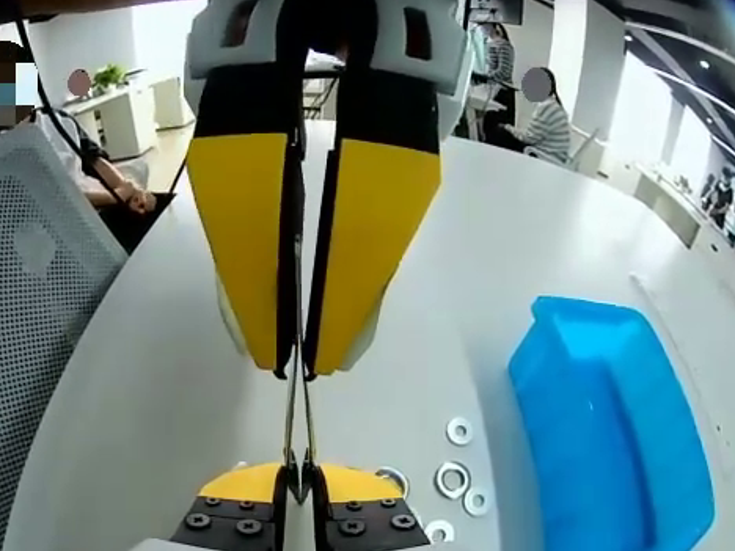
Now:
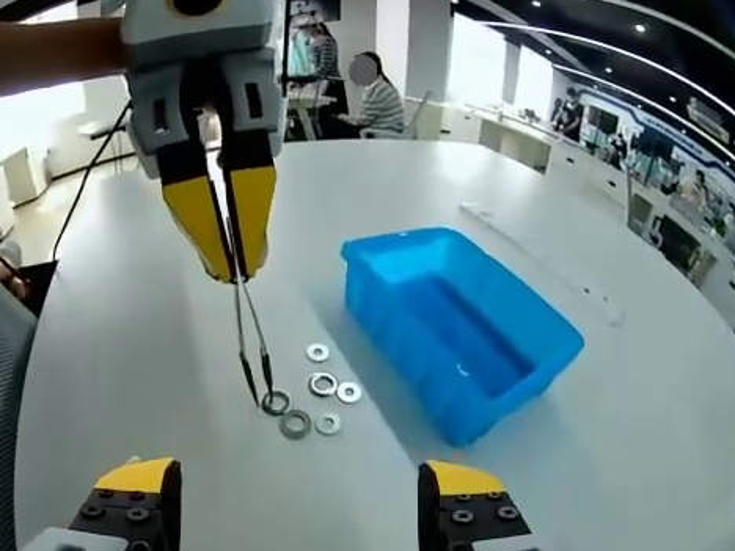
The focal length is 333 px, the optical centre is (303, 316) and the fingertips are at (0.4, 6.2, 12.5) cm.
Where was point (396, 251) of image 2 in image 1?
[584, 324]
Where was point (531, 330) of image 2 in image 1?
[676, 480]
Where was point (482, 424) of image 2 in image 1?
out of view
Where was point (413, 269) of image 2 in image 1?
[591, 350]
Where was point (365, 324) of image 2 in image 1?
[525, 409]
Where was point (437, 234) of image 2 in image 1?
[628, 316]
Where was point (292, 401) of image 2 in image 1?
[408, 492]
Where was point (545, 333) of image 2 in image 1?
[687, 491]
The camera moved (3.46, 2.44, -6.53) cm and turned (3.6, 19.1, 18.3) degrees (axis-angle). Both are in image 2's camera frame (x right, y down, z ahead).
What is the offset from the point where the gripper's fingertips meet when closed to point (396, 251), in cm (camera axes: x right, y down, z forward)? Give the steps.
Match in image 1: (584, 324)
Lens distortion: too large to triangulate
Depth: about 27.0 cm
Right of the camera: about 7.9 cm
Down from the camera: about -5.5 cm
From the fingertips = (right, down, depth) - fingertips = (7.9, -5.5, 27.0) - (0.4, 6.2, 12.5) = (7.5, -11.7, 14.5) cm
Is that point where the fingertips would close? no
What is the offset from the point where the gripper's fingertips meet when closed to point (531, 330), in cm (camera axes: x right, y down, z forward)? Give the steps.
Match in image 1: (676, 480)
Lens distortion: too large to triangulate
Depth: about 21.5 cm
Right of the camera: about 17.8 cm
Down from the camera: about 1.1 cm
From the fingertips = (right, down, depth) - fingertips = (17.8, 1.1, 21.5) - (0.4, 6.2, 12.5) = (17.4, -5.1, 9.0) cm
Is that point where the fingertips would close? no
